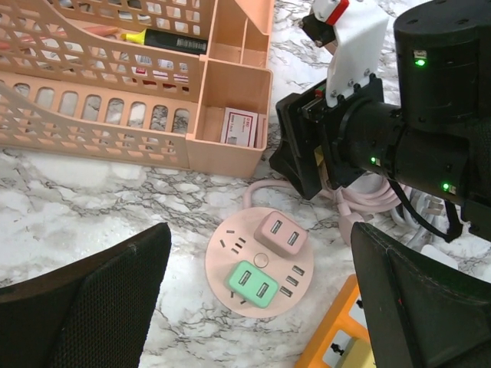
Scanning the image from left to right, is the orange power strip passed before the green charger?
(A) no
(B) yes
A
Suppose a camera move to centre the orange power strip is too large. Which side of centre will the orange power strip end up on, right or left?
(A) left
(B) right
A
